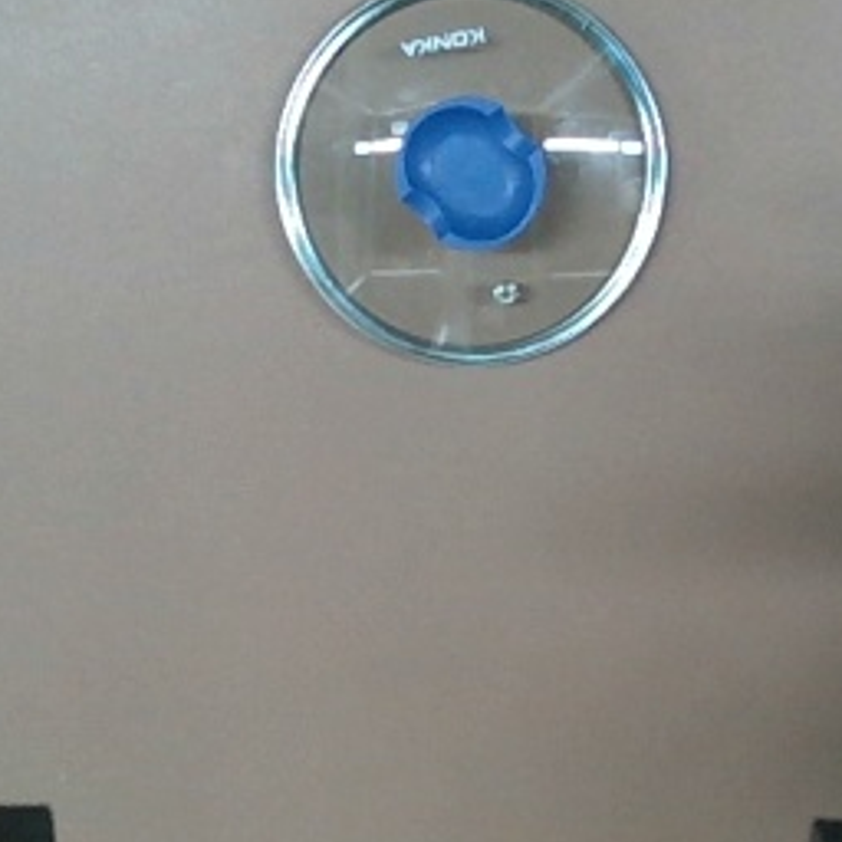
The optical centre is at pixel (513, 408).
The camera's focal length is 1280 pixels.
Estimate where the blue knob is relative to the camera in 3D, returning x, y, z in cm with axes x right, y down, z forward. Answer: (-1.7, -9.6, 52.2)
